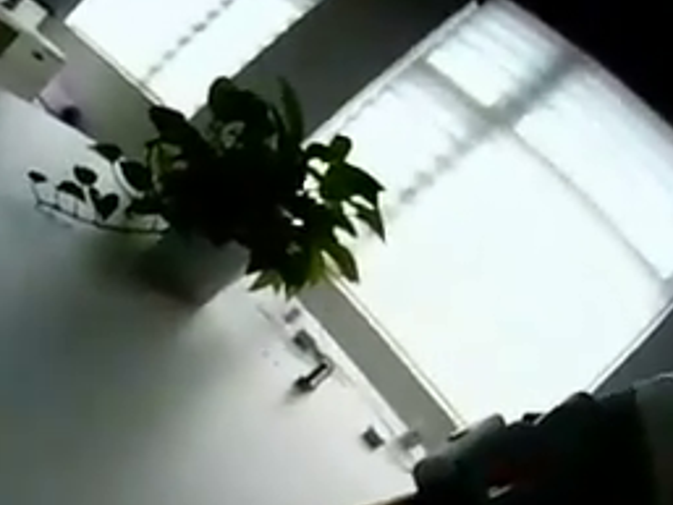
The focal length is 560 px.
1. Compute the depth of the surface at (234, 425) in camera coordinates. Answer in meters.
The camera is 0.60 m from the surface at (234, 425).
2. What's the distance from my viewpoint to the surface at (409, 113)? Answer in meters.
I'd say 2.75 m.
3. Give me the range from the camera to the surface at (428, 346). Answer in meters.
Roughly 2.43 m.
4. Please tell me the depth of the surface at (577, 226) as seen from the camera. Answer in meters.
Depth: 2.42 m.
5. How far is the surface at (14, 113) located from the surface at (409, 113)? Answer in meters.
They're about 2.12 m apart.
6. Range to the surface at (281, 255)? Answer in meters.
Maybe 0.80 m.
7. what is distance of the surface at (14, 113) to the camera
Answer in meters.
I'd say 0.90 m.
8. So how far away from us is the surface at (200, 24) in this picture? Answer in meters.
That's 3.34 m.
